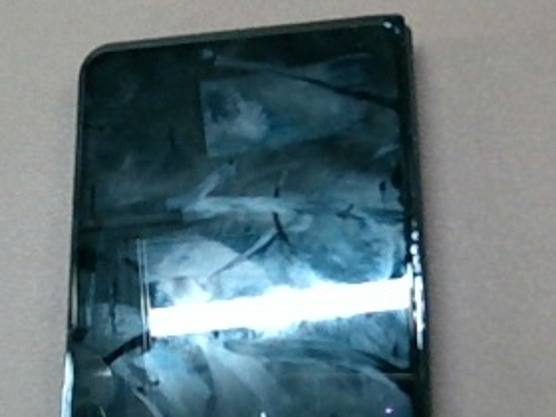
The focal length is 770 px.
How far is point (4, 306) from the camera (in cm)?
16.9
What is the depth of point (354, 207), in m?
0.15
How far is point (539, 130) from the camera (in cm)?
16.3
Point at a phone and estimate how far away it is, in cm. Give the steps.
Position in the image: (247, 394)
Opposite edges: (68, 353), (425, 353)
Size in the image = 425 - 68 = 357 px
Actual size ≈ 6.9 cm
Depth = focal length · actual size / size in the image = 770 · 6.9 / 357 = 14.9 cm
